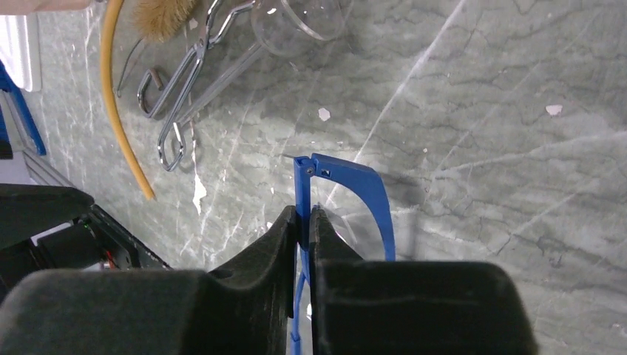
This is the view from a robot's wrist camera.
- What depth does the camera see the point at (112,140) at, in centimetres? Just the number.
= 33.8
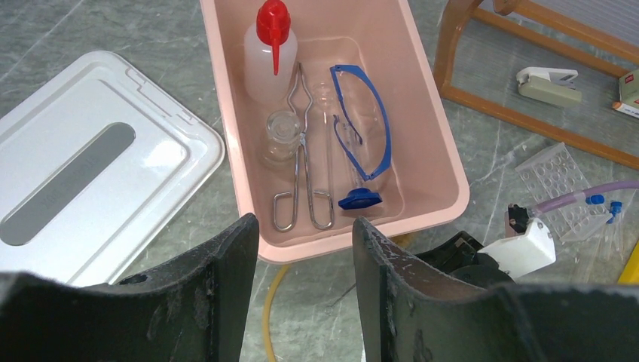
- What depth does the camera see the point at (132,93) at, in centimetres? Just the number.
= 40.0
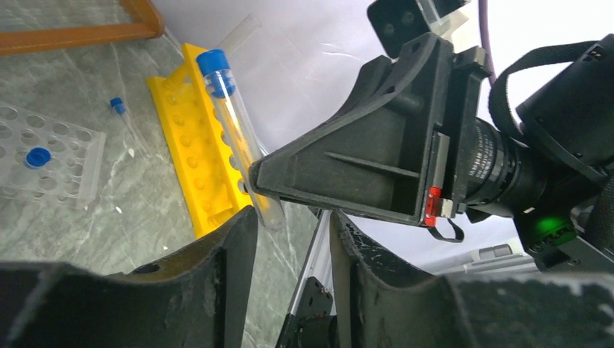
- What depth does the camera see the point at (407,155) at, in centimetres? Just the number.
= 16.2
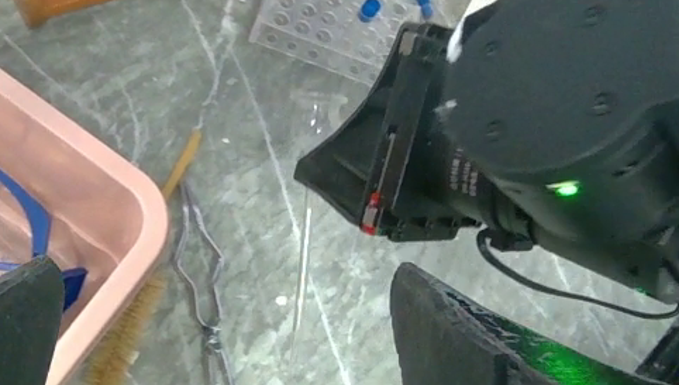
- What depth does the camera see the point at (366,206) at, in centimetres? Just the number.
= 29.2
